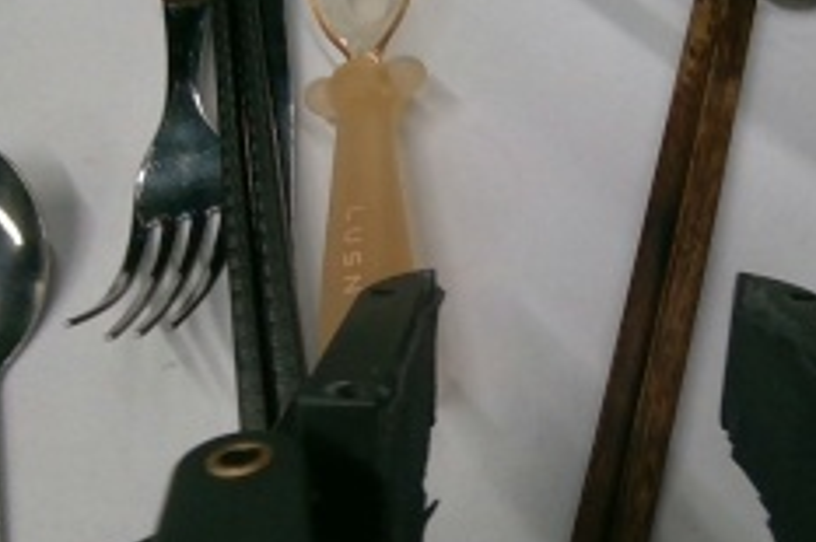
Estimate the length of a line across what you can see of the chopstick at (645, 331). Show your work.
Physical size ≈ 1.2 cm
Edges: (620, 326), (689, 342)
Size in pixels = √((689 - 620)² + (342 - 326)²) = 71 px
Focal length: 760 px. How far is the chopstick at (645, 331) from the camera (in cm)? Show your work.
Depth = focal length · physical size / size in pixels = 760 · 1.2 / 71 = 12.8 cm
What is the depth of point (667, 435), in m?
0.129
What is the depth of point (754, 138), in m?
0.158
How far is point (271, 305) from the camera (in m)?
0.144
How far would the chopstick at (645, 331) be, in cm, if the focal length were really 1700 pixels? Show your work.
Depth = focal length · physical size / size in pixels = 1700 · 1.2 / 71 = 28.7 cm
